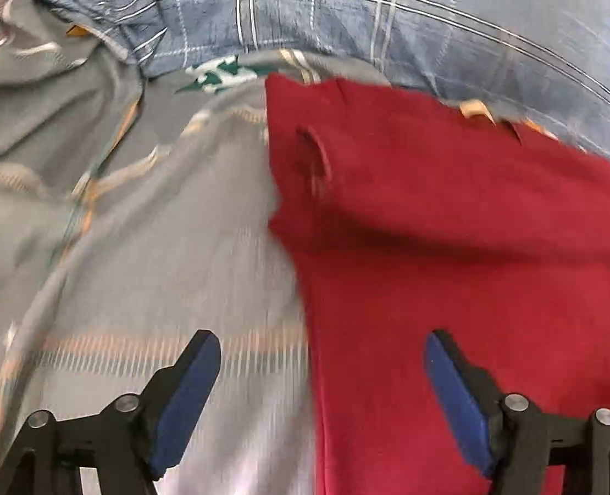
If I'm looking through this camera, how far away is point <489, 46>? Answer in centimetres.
About 30 centimetres from the camera.

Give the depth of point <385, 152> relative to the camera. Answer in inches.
9 inches, roughly.

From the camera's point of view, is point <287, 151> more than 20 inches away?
no

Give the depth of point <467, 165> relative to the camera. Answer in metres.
I'd say 0.23 metres.

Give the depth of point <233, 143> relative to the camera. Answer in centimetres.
Maybe 25 centimetres.

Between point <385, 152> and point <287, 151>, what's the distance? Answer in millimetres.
My estimate is 66 millimetres.

